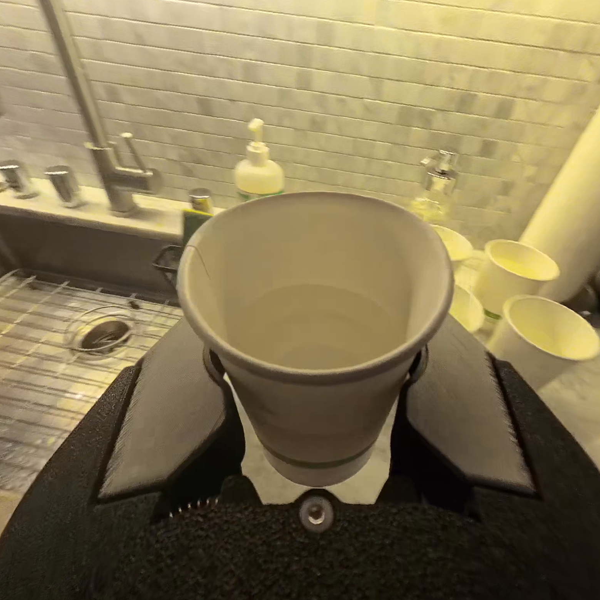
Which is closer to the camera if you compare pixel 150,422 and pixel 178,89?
pixel 150,422
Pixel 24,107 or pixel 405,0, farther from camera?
pixel 24,107
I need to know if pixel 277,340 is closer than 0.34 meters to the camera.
yes
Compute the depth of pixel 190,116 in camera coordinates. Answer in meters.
0.574
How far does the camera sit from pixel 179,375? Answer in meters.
0.086
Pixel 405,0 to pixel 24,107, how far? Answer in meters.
0.681
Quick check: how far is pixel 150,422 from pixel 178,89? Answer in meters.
0.630
